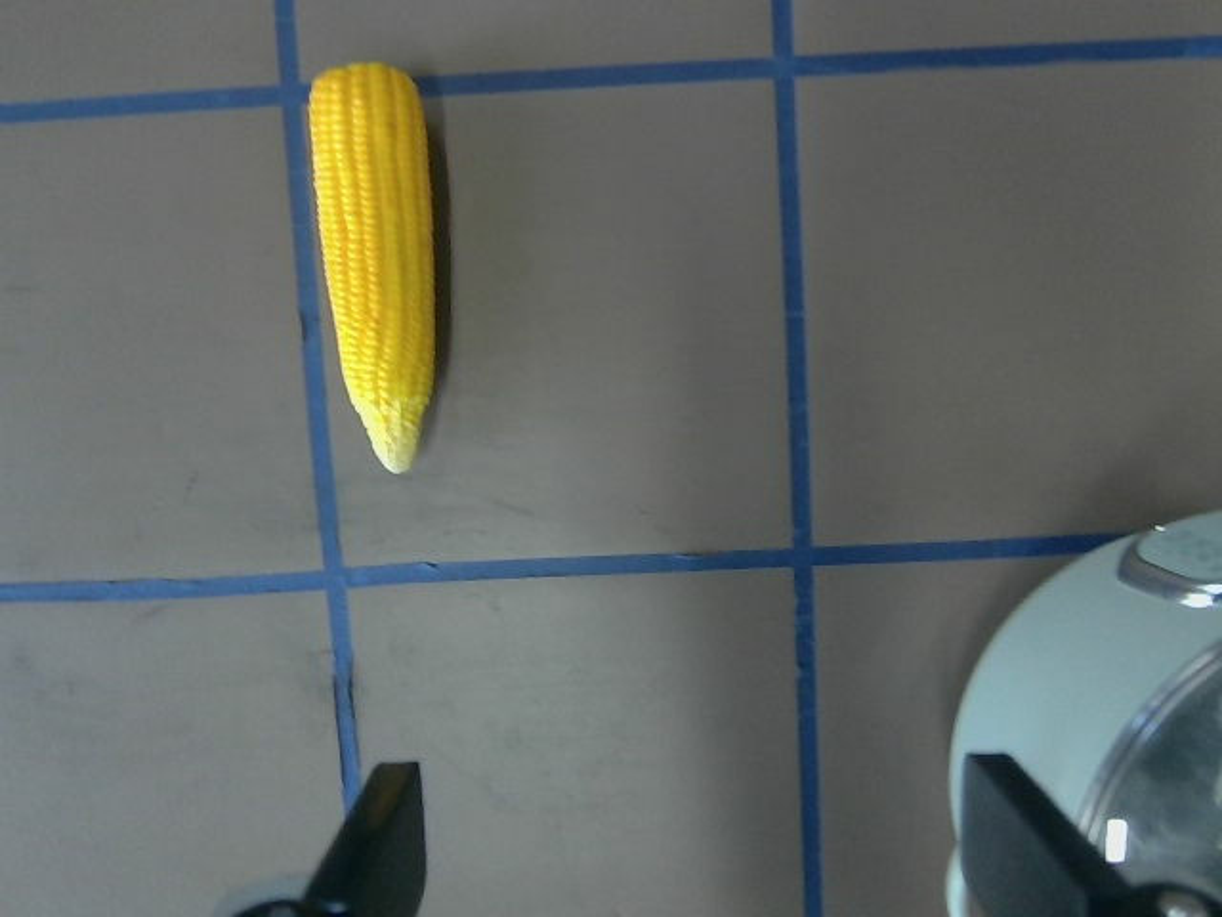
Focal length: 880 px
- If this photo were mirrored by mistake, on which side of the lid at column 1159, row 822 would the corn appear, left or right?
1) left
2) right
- 2) right
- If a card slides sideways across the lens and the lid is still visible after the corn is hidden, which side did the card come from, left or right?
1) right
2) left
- 2) left
